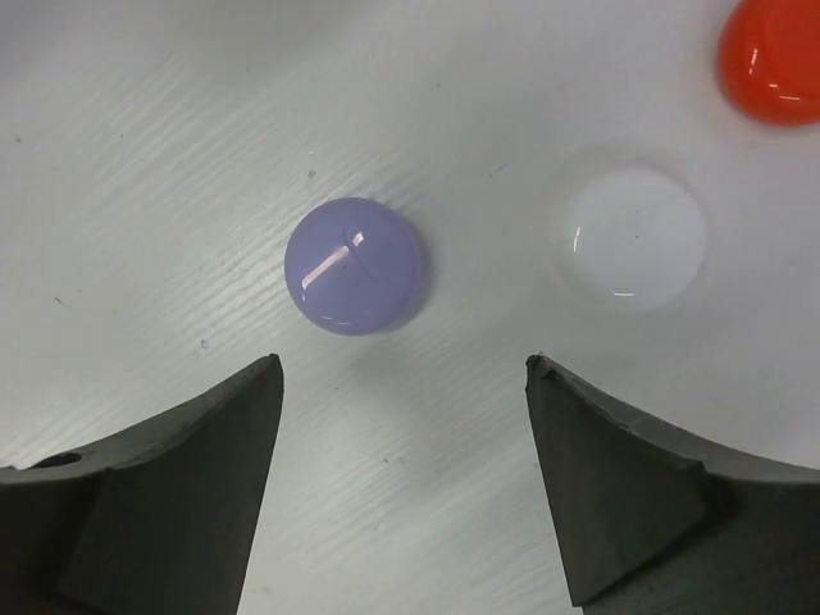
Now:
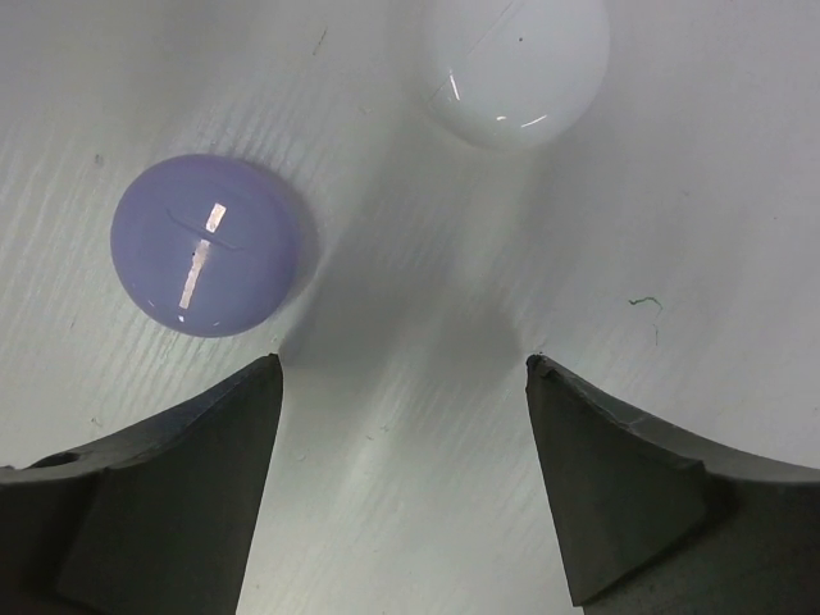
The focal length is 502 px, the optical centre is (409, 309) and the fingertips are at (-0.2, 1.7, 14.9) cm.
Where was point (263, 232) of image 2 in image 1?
[395, 274]
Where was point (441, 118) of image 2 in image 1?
[557, 262]
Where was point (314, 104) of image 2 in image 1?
[473, 207]
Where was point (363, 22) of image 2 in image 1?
[533, 171]
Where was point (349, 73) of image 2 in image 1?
[507, 199]
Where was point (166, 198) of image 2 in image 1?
[344, 221]
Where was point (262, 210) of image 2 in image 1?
[402, 259]
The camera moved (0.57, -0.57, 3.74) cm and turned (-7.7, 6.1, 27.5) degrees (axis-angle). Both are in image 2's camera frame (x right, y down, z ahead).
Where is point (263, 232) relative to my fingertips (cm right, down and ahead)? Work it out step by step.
In image 1: (395, 274)
Lens distortion: small
Corrected for the turn = (395, 274) rotated by (7.7, -6.1, -27.5) degrees = (311, 231)
Shift in x = 311 - 263 = 48 px
Pixels from centre = 311 - 409 = -98 px
Depth = (focal length * move right - pixels from centre * move ahead) / shift = (502 * 0.57 - (-98) * 3.74) / 48 = (286.14 - (-366.52)) / 48 = 652.66 / 48 = 13.6 cm
Right of the camera = (x - centre x) * depth / focal length = (263 - 409) * 13.6 / 502 = -4.0 cm
Down from the camera = (y - centre y) * depth / focal length = (232 - 309) * 13.6 / 502 = -2.1 cm
Offset = (right, down, depth) - fingertips = (-4.0, -2.1, 13.6) - (-0.2, 1.7, 14.9) = (-3.8, -3.8, -1.3) cm
Between the fingers? no
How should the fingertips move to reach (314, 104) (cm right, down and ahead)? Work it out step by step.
In image 1: (473, 207)
Lens distortion: small
Corrected for the turn = (473, 207) rotated by (7.7, -6.1, -27.5) degrees = (350, 131)
Shift in x = 350 - 314 = 36 px
Pixels from centre = 350 - 409 = -59 px
Depth = (focal length * move right - pixels from centre * move ahead) / shift = (502 * 0.57 - (-59) * 3.74) / 36 = (286.14 - (-220.66)) / 36 = 506.8 / 36 = 14.1 cm
Right of the camera = (x - centre x) * depth / focal length = (314 - 409) * 14.1 / 502 = -2.7 cm
Down from the camera = (y - centre y) * depth / focal length = (104 - 309) * 14.1 / 502 = -5.8 cm
Offset = (right, down, depth) - fingertips = (-2.7, -5.8, 14.1) - (-0.2, 1.7, 14.9) = (-2.5, -7.5, -0.8) cm
Between the fingers? no
